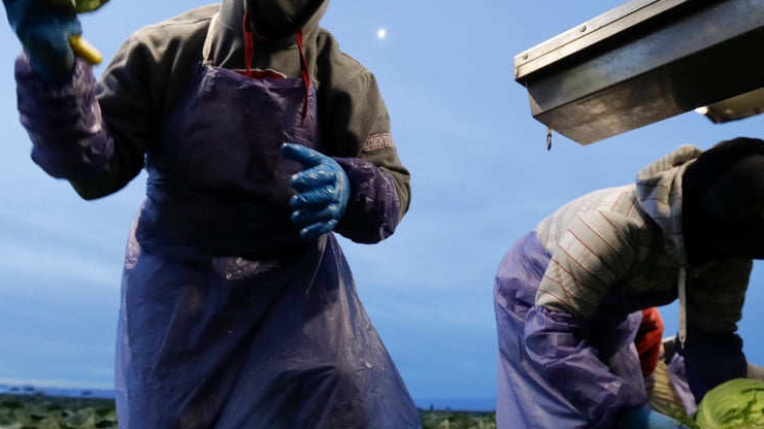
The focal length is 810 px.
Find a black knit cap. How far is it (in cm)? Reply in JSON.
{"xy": [737, 201], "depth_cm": 191.2}
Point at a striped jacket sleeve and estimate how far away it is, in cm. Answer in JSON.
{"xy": [591, 255], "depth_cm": 206.7}
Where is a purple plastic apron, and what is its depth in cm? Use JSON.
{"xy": [247, 315], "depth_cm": 150.7}
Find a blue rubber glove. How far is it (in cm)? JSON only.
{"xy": [38, 19], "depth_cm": 122.2}
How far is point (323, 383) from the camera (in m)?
1.465
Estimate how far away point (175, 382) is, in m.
1.470
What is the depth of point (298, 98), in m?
1.498
